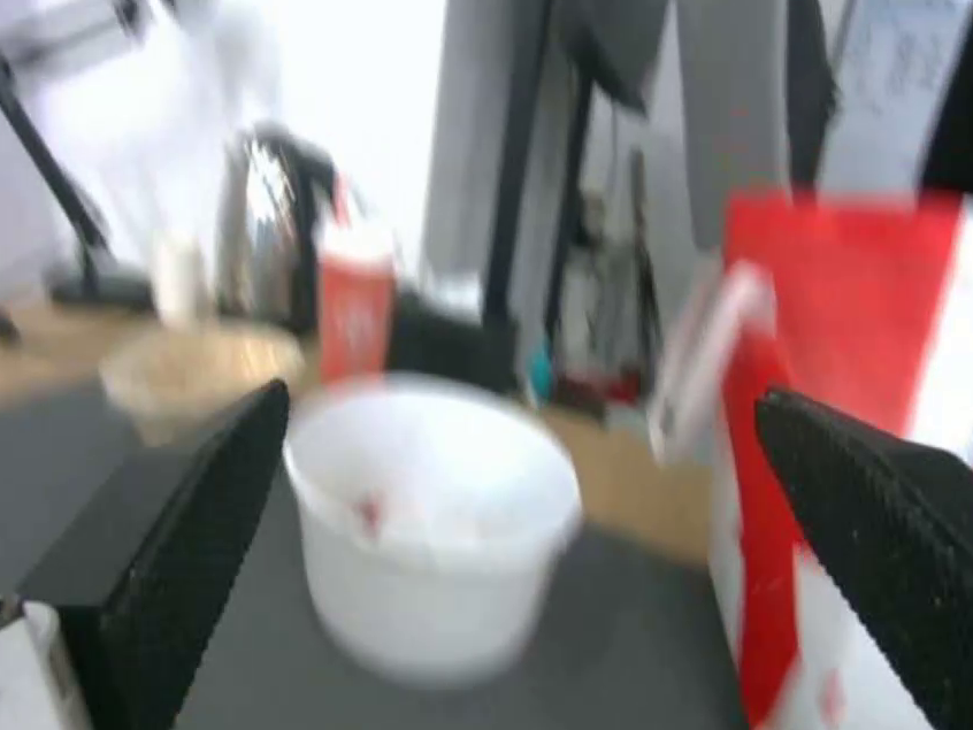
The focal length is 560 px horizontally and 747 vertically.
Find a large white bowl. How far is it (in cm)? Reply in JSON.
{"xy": [433, 604], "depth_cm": 35.9}
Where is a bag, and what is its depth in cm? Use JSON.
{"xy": [881, 310], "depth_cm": 29.4}
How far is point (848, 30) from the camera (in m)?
2.215
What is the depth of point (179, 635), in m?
0.080
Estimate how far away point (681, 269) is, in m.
3.033
